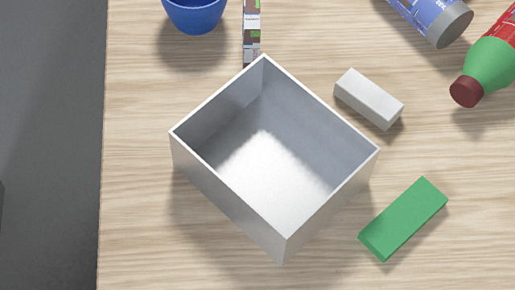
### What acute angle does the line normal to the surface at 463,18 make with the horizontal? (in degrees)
1 deg

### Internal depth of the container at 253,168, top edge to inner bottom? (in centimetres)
6.2 centimetres

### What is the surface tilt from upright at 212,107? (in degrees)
0 deg

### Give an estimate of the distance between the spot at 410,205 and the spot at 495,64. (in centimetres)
16.0 centimetres

